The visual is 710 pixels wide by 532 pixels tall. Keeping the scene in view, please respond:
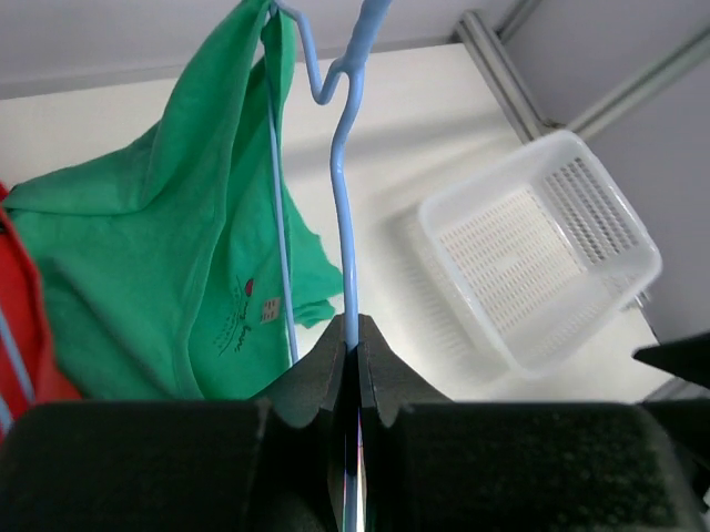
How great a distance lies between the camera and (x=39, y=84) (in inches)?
21.58

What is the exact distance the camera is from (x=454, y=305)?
621mm

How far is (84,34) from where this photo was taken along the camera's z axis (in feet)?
1.723

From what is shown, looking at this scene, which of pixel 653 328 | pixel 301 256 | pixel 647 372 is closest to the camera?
pixel 301 256

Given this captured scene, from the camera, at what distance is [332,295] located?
0.570 m

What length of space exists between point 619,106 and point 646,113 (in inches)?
4.17

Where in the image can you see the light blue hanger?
[343,222]

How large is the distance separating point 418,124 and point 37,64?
21.07 inches

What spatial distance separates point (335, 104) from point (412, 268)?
285 mm

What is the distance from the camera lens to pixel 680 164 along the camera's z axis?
67.8 cm

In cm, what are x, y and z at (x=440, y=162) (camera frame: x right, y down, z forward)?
(13.7, -18.2, 71.5)

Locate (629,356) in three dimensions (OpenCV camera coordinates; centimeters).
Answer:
(45.3, 13.9, 71.7)

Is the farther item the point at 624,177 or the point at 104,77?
the point at 624,177

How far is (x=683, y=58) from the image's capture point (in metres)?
0.547

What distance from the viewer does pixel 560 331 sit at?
2.000 ft

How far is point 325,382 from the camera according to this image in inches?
3.43

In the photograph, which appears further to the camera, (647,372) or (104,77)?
(647,372)

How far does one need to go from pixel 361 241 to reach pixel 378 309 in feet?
0.333
